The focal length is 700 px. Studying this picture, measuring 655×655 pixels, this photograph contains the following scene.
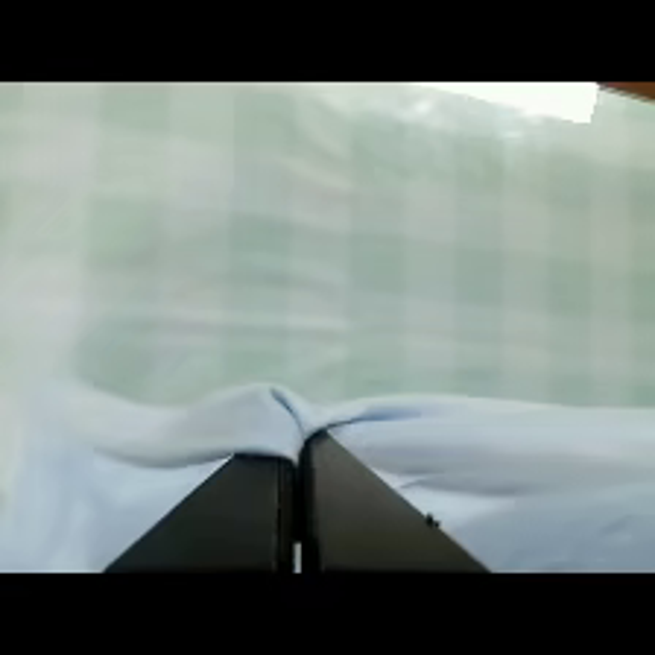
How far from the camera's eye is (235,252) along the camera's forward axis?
39.9cm

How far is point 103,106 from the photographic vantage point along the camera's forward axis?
37.8 cm

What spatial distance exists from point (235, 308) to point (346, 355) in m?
0.073

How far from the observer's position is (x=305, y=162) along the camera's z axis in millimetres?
421

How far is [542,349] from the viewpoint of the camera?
47.4cm

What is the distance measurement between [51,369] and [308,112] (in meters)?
0.213

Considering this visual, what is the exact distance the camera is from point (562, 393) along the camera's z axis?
477 millimetres

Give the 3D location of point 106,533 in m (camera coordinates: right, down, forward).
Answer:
(-0.099, 0.097, 0.350)

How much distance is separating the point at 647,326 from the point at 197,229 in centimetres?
33.7

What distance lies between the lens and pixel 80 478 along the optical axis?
0.351 m

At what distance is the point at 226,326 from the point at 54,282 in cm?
9.4

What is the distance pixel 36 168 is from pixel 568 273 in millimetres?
349

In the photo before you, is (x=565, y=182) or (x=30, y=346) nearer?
(x=30, y=346)

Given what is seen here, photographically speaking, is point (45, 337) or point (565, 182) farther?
point (565, 182)

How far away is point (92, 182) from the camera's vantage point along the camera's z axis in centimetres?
37.2

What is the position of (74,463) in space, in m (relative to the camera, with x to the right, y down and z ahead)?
(-0.115, 0.062, 0.351)

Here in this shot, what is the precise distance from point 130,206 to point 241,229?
2.47 inches

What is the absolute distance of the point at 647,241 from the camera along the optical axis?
1.713ft

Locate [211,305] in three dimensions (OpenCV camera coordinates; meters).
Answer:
(-0.052, -0.019, 0.392)

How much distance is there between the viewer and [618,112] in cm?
52.4
